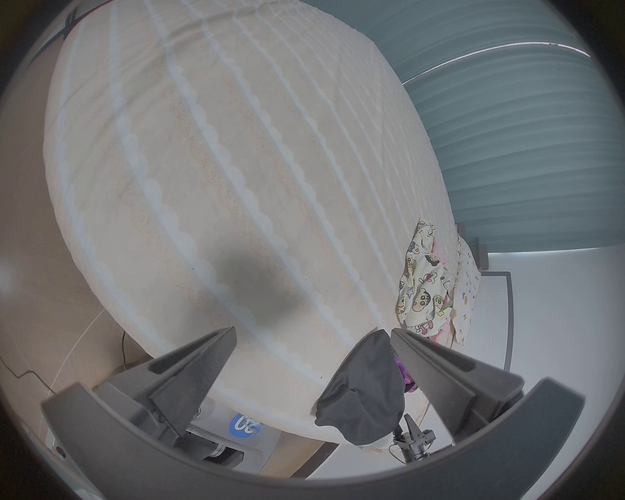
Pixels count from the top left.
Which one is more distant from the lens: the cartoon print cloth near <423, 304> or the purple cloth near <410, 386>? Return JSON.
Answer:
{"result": "purple cloth"}
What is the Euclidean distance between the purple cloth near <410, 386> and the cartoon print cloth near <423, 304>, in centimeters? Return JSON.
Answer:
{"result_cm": 30.5}
